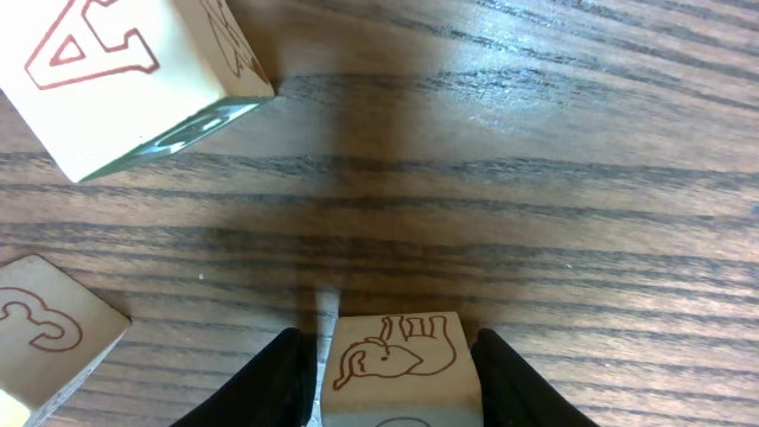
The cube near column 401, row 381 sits 2.2 centimeters from the gripper's fingertips.
